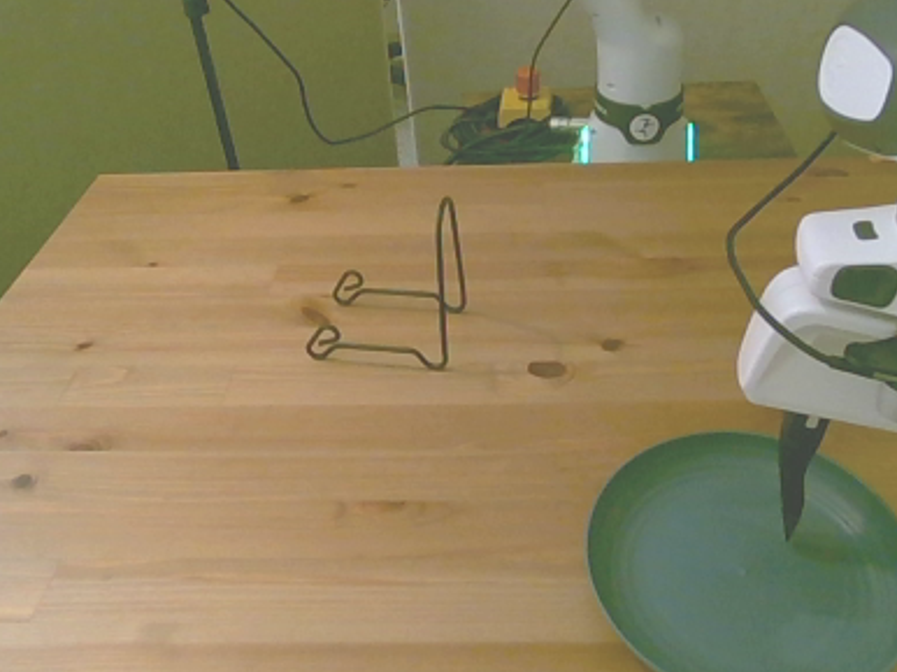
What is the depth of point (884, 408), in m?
0.491
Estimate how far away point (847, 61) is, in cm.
48.7
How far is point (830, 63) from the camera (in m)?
0.504
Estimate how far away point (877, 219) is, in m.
0.481
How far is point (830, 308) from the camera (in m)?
0.463
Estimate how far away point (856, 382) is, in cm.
48.8
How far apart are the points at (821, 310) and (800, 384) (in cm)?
5.2
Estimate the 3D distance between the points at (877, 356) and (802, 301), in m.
0.057
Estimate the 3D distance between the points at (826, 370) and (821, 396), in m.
0.016
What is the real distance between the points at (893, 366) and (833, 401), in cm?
3.7
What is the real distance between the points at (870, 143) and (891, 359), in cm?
11.5
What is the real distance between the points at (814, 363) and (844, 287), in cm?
5.7
